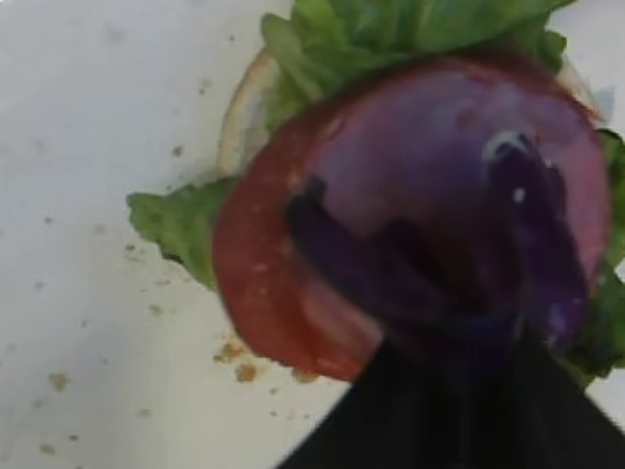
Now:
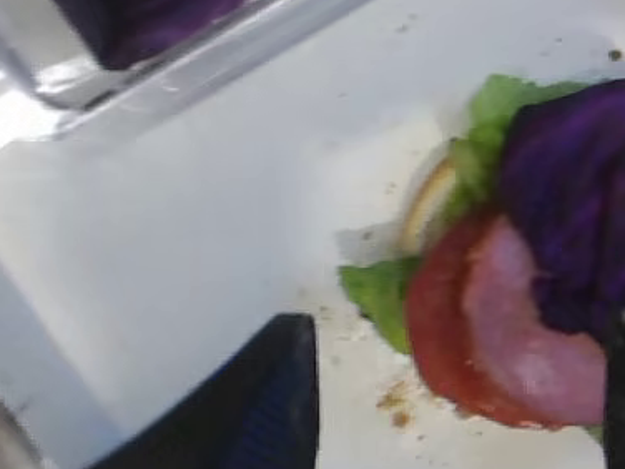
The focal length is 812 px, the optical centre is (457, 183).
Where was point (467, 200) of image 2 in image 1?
[297, 101]
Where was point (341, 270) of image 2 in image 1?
[133, 200]
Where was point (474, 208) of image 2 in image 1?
[304, 112]
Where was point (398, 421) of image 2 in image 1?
[244, 375]
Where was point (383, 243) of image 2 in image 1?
[199, 160]
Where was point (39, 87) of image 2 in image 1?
out of view
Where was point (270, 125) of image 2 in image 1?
[15, 10]
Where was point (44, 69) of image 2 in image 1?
out of view
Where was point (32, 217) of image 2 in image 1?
out of view
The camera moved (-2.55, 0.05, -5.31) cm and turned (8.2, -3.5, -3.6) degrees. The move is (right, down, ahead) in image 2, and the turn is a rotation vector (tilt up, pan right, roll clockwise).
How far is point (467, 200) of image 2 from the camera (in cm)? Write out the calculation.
Same point in image 1: (297, 101)
Lens distortion: small
With the camera's turn undone = (297, 101) rotated by (-8.2, 3.5, 3.6) degrees = (350, 210)
Parallax in x = 350 - 467 = -117 px
Pixels from centre = 350 - 457 = -107 px
Depth = (focal length · move right - pixels from centre · move ahead) / parallax = (812 · (-2.55) - (-107) · (-5.31)) / (-117) = (-2070.6 - 568.17) / (-117) = -2638.77 / (-117) = 22.6 cm
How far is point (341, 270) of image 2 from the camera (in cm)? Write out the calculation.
Same point in image 1: (133, 200)
Lens distortion: small
With the camera's turn undone = (133, 200) rotated by (-8.2, 3.5, 3.6) degrees = (182, 297)
Parallax in x = 182 - 341 = -159 px
Pixels from centre = 182 - 457 = -275 px
Depth = (focal length · move right - pixels from centre · move ahead) / parallax = (812 · (-2.55) - (-275) · (-5.31)) / (-159) = (-2070.6 - 1460.25) / (-159) = -3530.85 / (-159) = 22.2 cm
